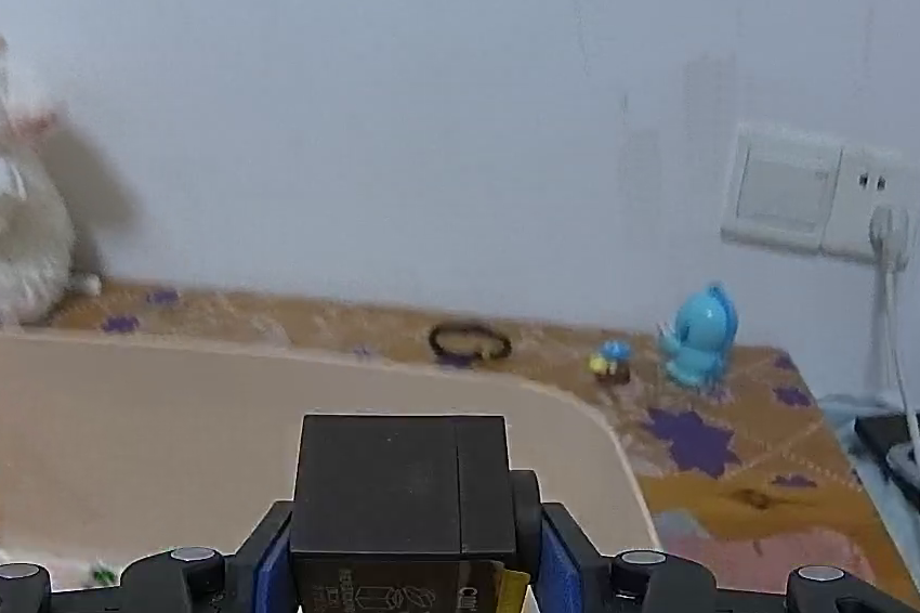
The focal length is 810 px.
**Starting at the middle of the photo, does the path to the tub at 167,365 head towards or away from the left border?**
towards

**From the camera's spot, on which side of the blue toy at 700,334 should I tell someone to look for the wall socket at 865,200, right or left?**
right

